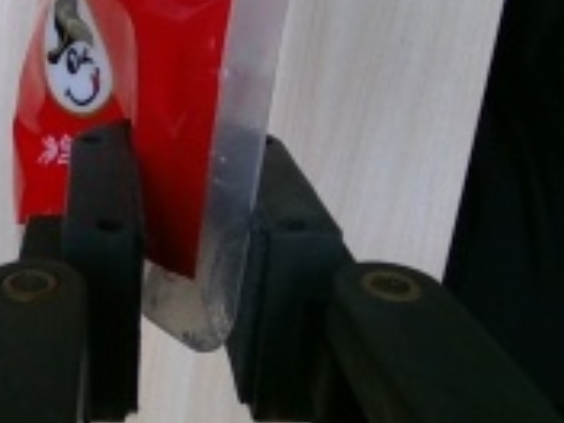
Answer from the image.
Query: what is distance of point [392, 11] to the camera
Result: 32.2 cm
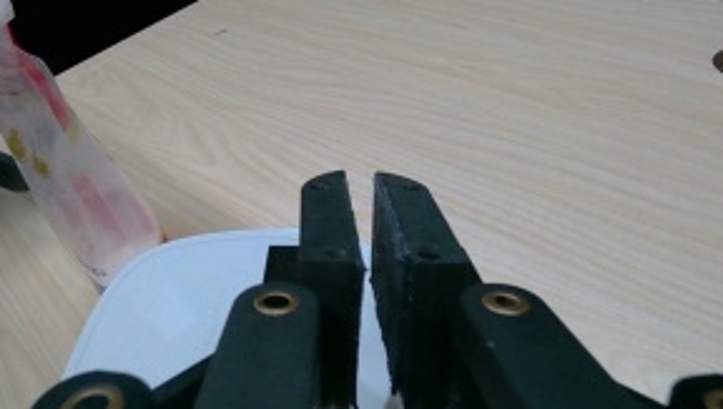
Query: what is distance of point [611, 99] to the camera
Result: 37.0 cm
